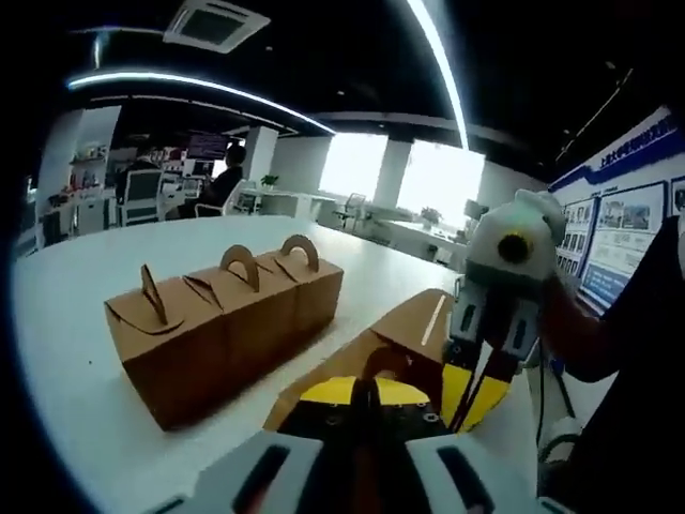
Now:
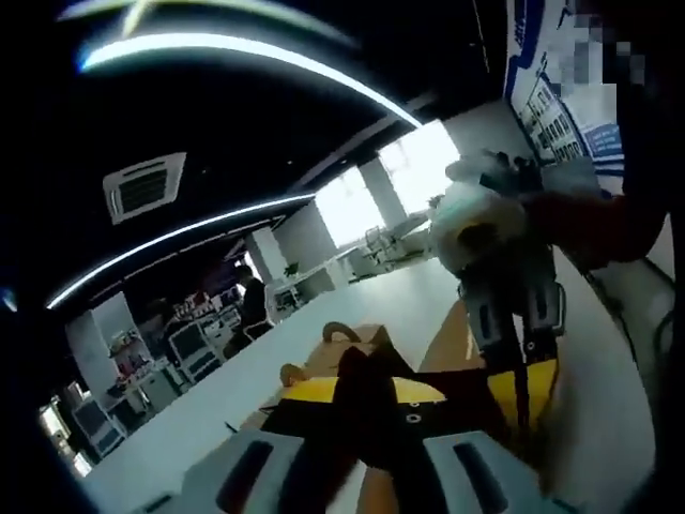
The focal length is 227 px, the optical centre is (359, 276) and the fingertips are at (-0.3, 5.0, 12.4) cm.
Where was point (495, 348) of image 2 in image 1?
[464, 344]
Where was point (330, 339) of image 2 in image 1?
[287, 253]
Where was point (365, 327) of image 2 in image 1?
[325, 262]
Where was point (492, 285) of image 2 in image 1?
[488, 296]
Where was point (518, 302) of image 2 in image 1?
[496, 327]
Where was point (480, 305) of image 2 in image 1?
[469, 303]
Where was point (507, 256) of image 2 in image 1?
[510, 286]
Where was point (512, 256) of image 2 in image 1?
[513, 289]
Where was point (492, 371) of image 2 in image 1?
[452, 363]
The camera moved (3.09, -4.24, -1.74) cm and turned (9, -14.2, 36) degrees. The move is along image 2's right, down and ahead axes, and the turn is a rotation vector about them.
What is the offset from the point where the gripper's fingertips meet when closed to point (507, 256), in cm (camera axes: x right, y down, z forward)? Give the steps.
In image 1: (510, 286)
Lens distortion: significant, but it mostly cancels in the depth
Corrected for the turn = (510, 286) rotated by (-9, 14.2, -36) degrees = (584, 196)
Disparity in x = 584 - 507 = 77 px
Pixels from centre = 584 - 359 = 225 px
Depth = (focal length * move right - pixels from centre * move ahead) / disparity = (227 * 3.09 - 225 * (-1.74)) / 77 = (701.43 - (-391.5)) / 77 = 1092.93 / 77 = 14.2 cm
Right of the camera: about 11.0 cm
Down from the camera: about -1.5 cm
Offset = (right, down, depth) - fingertips = (11.0, -1.5, 14.2) - (-0.3, 5.0, 12.4) = (11.3, -6.5, 1.8) cm
Is that point where the fingertips would close? no
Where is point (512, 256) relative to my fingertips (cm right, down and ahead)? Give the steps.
In image 1: (513, 289)
Lens distortion: significant, but it mostly cancels in the depth
Corrected for the turn = (513, 289) rotated by (-9, 14.2, -36) degrees = (590, 196)
Disparity in x = 590 - 512 = 78 px
Pixels from centre = 590 - 359 = 231 px
Depth = (focal length * move right - pixels from centre * move ahead) / disparity = (227 * 3.09 - 231 * (-1.74)) / 78 = (701.43 - (-401.94)) / 78 = 1103.37 / 78 = 14.1 cm
Right of the camera: about 11.4 cm
Down from the camera: about -1.5 cm
Offset = (right, down, depth) - fingertips = (11.4, -1.5, 14.1) - (-0.3, 5.0, 12.4) = (11.7, -6.5, 1.7) cm
Is that point where the fingertips would close? no
